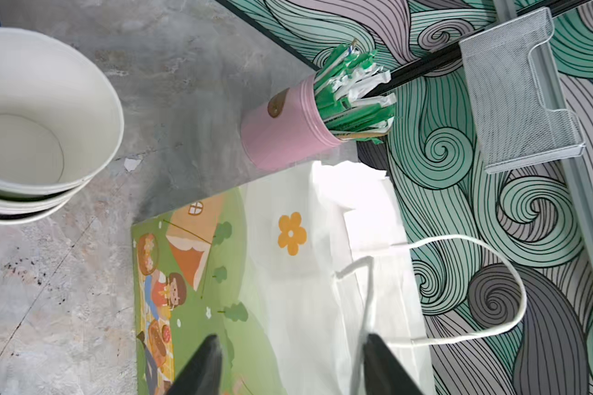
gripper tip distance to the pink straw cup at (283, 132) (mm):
376
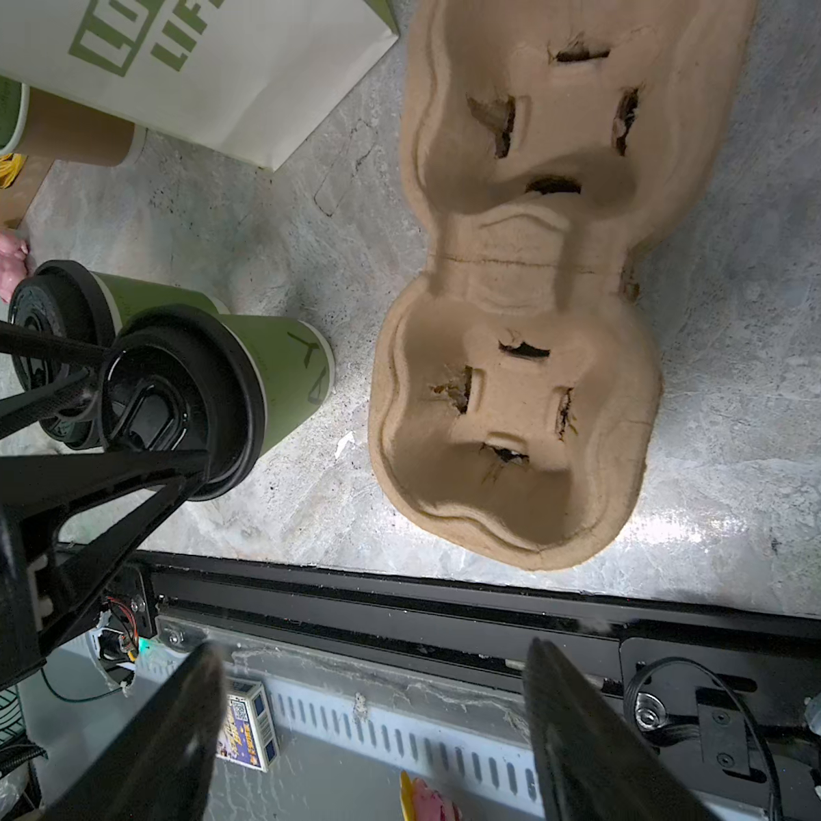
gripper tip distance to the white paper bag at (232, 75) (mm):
253
